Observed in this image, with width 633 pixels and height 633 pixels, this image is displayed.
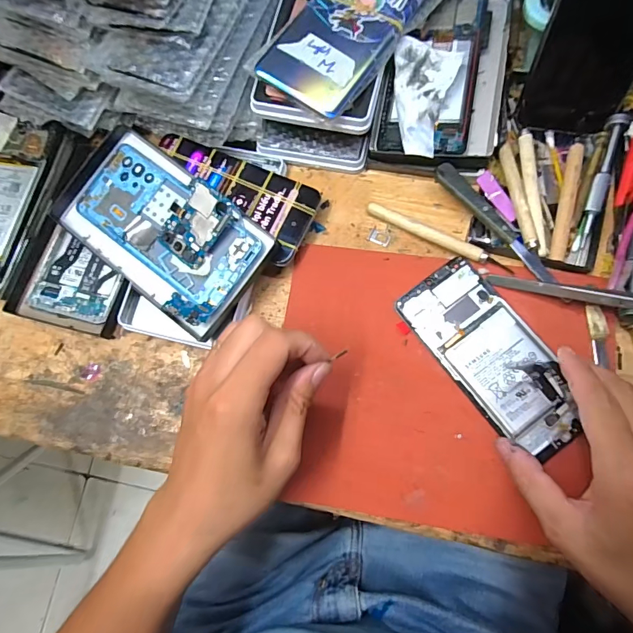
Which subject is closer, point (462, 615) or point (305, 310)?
point (305, 310)

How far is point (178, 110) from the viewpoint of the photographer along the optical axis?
332 mm

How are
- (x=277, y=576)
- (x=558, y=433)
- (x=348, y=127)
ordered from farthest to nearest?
(x=277, y=576) → (x=348, y=127) → (x=558, y=433)

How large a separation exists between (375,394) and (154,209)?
0.239 m

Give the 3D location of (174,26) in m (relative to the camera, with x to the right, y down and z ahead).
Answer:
(-0.100, -0.204, 0.293)

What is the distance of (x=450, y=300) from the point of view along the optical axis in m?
0.331

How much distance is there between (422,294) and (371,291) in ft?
0.134

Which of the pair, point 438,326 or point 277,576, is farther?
point 277,576

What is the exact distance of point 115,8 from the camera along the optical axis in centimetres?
29.5

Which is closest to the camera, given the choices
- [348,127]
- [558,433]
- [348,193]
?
[558,433]

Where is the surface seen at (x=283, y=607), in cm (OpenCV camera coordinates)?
(-3.1, 28.0, 40.0)

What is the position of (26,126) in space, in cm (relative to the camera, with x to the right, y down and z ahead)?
(-26.9, -17.6, 38.7)

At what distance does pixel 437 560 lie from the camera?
44.3 centimetres

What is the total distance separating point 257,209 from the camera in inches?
13.75

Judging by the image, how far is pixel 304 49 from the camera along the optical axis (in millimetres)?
319

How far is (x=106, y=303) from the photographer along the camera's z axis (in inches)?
13.78

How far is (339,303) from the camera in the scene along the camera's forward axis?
0.345m

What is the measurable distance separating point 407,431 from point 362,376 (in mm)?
53

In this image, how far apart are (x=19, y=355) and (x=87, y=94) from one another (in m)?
0.229

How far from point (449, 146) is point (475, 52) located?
8.6 centimetres

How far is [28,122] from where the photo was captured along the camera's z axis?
38.2 centimetres

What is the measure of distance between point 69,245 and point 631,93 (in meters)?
0.503

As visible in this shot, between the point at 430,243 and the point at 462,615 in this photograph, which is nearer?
the point at 430,243
